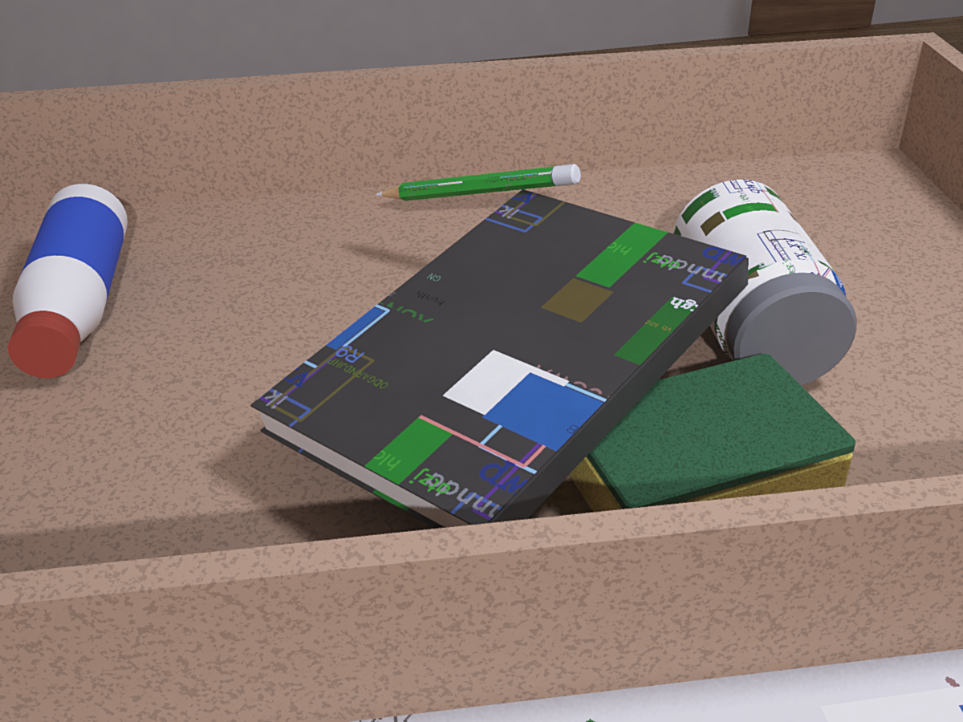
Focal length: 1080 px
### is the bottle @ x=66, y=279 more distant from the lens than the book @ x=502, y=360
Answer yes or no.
yes

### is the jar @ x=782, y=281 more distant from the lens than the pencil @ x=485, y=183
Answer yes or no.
no

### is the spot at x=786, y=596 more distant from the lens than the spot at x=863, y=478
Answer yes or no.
no

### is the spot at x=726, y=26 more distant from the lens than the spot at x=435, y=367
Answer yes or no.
yes

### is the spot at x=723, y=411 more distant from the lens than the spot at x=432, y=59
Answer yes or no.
no

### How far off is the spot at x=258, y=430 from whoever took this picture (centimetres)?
49.0cm

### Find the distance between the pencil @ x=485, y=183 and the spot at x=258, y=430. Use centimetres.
17.1cm

